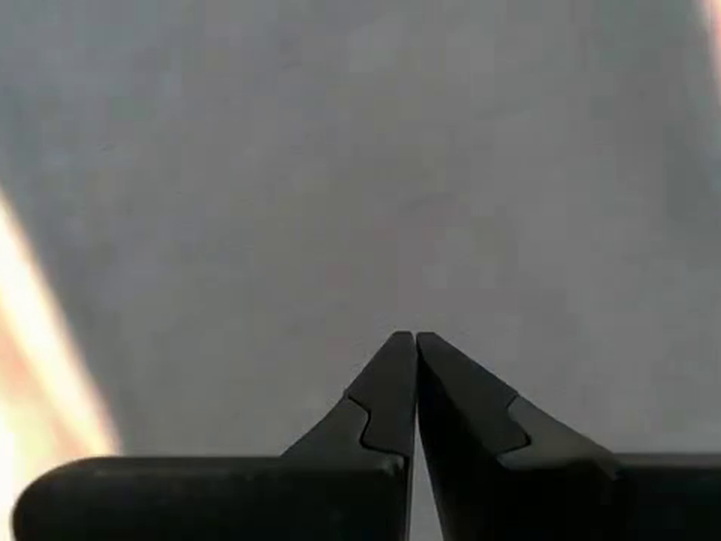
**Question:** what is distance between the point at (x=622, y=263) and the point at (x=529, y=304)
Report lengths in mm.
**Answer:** The 3D distance between the point at (x=622, y=263) and the point at (x=529, y=304) comes to 34 mm.

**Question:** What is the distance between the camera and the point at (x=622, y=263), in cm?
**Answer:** The z-distance from the camera to the point at (x=622, y=263) is 15.9 cm.

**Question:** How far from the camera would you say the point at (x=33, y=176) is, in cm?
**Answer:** From the lens, the point at (x=33, y=176) is about 15.2 cm away.

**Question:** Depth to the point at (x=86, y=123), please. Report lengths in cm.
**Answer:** In camera coordinates, the point at (x=86, y=123) has a depth of 15.1 cm.

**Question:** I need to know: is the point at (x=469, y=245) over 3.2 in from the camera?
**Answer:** yes

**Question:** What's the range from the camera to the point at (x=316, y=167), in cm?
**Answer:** Along the camera's viewing axis, the point at (x=316, y=167) is 15.4 cm out.

